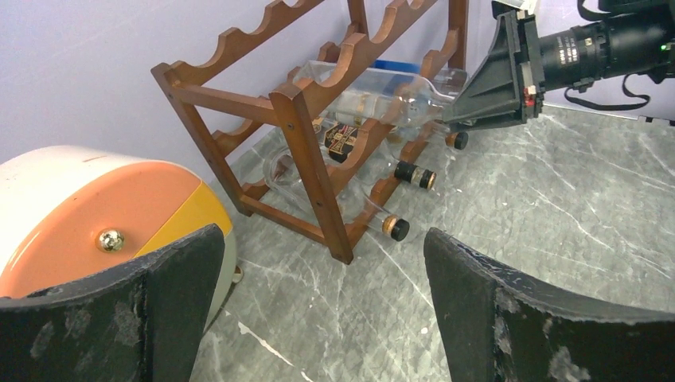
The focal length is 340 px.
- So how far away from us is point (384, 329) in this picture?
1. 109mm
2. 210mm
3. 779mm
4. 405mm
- 4
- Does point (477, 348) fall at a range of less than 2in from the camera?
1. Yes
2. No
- 2
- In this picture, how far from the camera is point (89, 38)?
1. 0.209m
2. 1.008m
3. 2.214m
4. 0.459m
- 4
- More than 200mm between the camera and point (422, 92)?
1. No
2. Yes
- 2
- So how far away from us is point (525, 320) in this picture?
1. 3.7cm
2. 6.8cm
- 2
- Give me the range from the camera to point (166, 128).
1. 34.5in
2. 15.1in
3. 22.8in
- 3
